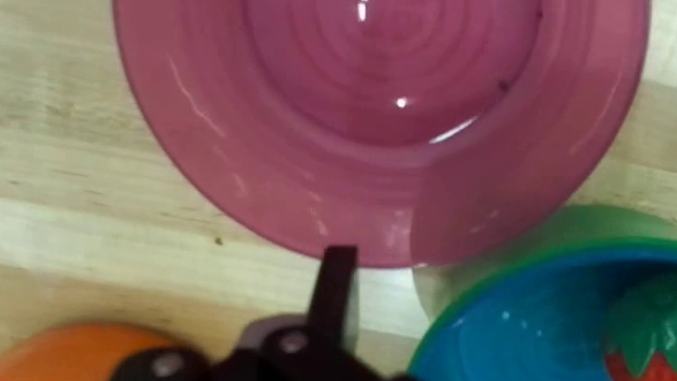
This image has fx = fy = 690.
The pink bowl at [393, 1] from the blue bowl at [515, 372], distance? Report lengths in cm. It comes to 13.2 centimeters.
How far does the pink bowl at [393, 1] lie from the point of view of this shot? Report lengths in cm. That's 19.5 centimeters.
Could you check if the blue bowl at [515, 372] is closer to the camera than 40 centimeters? Yep
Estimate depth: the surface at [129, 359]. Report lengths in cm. Around 11.1 centimeters.
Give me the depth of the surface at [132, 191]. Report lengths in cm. Close to 23.7 centimeters.
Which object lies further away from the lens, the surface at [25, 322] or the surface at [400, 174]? The surface at [25, 322] is deeper.
